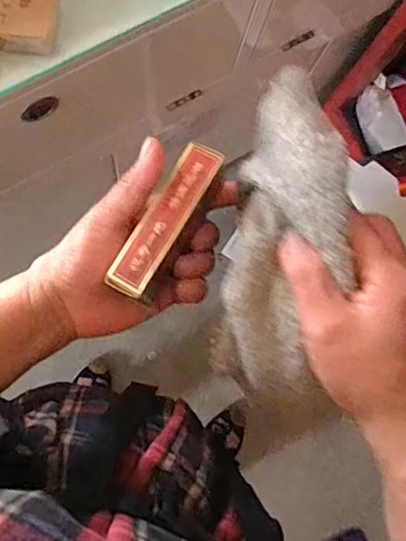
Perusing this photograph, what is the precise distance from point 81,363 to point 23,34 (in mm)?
1022

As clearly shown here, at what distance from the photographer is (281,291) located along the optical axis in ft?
1.04

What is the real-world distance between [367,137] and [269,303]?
2.794 feet

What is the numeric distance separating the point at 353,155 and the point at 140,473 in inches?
33.12

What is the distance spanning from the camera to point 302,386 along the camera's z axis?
12.87 inches

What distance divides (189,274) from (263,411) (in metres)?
1.02

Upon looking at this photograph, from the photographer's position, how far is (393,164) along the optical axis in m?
1.05

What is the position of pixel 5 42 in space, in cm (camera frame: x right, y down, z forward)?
(-16.9, -19.5, 44.0)

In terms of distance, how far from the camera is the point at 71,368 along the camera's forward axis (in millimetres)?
1350

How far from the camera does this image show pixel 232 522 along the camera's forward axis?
0.42 meters

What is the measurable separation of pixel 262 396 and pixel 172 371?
21.5cm

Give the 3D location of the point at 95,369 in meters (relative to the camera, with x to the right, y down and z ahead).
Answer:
(-0.246, 0.221, 1.252)

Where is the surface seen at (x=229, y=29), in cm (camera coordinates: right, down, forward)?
(3.3, -30.3, 66.2)

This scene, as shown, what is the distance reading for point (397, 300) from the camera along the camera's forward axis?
0.967ft

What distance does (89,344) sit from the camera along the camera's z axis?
1349 millimetres

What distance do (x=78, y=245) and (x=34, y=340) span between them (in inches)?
2.74

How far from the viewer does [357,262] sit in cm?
30.1

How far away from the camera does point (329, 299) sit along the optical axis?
29.3 centimetres
